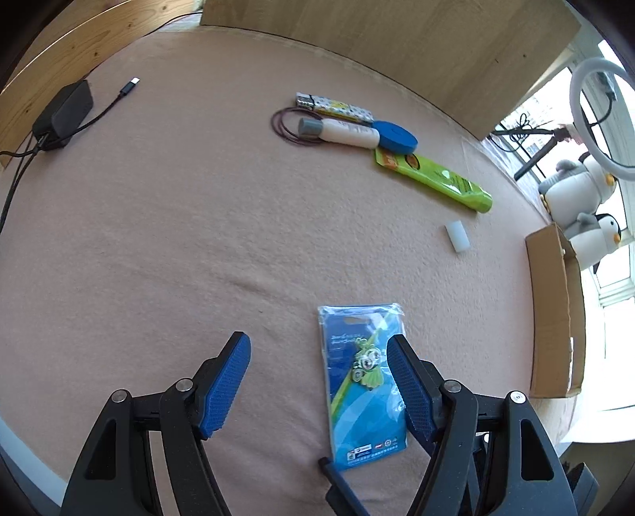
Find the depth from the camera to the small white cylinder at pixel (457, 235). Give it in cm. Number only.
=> 20.3
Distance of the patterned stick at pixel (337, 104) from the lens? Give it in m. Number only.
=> 0.200
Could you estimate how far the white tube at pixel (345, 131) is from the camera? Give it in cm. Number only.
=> 18.0
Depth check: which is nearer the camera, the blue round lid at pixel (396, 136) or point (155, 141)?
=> point (155, 141)
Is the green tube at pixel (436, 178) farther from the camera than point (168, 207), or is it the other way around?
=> green tube at pixel (436, 178)
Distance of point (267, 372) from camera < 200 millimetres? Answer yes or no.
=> Yes
